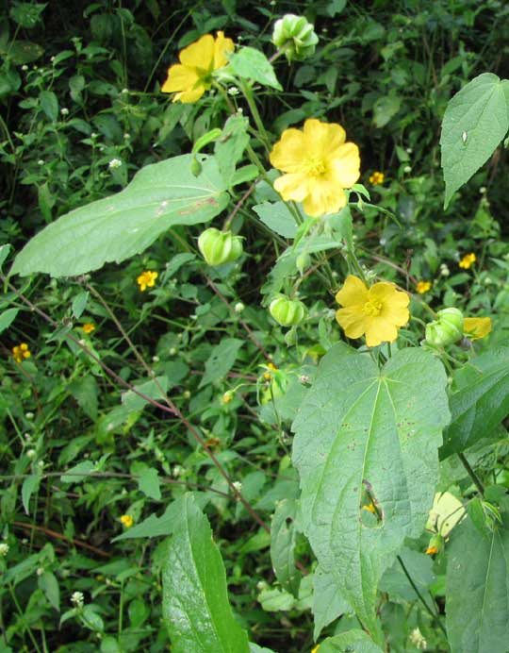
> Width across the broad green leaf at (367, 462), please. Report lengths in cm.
6.0 cm
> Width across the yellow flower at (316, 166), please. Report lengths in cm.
4.0 cm
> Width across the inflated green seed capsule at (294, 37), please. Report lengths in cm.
2.0 cm
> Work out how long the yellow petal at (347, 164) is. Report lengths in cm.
1.9 cm
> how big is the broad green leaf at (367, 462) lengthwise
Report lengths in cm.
11.3 cm
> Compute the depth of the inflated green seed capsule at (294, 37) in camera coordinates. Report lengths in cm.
46.0 cm
